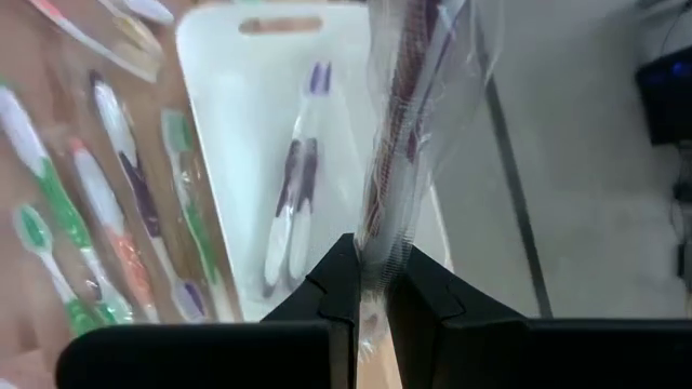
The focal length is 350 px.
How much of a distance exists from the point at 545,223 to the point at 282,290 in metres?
1.652

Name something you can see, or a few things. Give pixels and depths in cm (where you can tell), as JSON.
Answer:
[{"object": "white bin", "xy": [233, 130], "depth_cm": 26.0}, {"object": "wrapped toothbrush", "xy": [399, 130]}]

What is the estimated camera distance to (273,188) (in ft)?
0.875

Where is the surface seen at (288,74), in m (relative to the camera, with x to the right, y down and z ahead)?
(-0.041, -0.089, 0.263)

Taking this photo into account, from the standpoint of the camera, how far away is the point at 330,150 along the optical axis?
0.900 ft

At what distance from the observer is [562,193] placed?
1665mm

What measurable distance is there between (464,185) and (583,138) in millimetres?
845

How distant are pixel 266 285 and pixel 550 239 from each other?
1.682 meters

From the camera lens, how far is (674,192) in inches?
79.85

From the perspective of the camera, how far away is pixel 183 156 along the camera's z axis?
24.5 cm

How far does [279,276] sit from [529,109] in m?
1.717

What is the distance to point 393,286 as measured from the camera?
86 millimetres

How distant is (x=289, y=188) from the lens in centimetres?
26.6

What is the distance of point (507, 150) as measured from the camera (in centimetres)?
154.9

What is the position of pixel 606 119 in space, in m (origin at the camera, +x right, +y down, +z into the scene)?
(1.415, -0.394, 1.867)

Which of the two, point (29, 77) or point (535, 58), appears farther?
point (535, 58)

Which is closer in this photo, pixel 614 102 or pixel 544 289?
pixel 544 289
